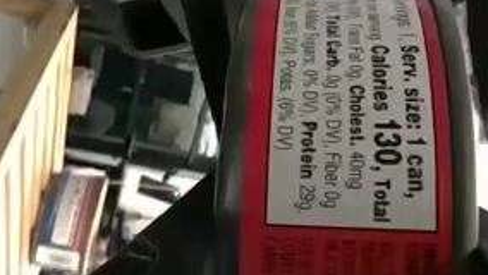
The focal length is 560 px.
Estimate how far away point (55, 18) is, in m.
0.402
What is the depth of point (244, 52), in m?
0.086
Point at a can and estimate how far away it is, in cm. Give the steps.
Location: (347, 145)
Opposite edges: (217, 196), (473, 196)
Size in the image = 473 - 217 = 256 px
Actual size ≈ 3.4 cm
Depth = focal length × actual size / size in the image = 560 × 3.4 / 256 = 7.4 cm
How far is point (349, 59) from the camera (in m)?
0.085
